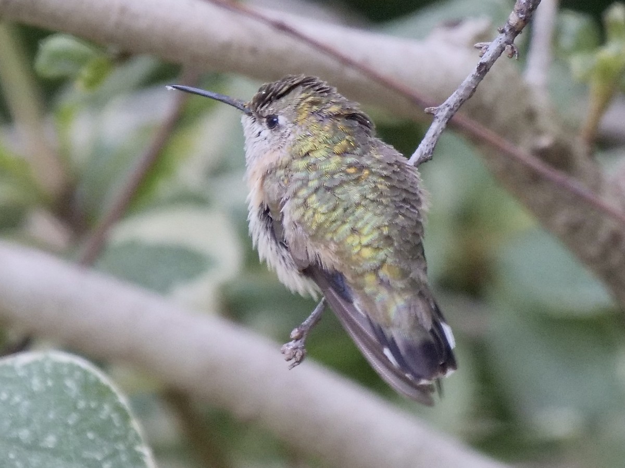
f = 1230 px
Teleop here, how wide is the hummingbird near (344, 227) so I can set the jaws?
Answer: 28 millimetres
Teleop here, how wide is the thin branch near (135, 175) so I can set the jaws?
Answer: 4 millimetres
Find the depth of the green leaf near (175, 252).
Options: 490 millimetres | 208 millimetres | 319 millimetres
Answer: 319 millimetres
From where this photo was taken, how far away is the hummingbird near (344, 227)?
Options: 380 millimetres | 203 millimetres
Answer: 203 millimetres
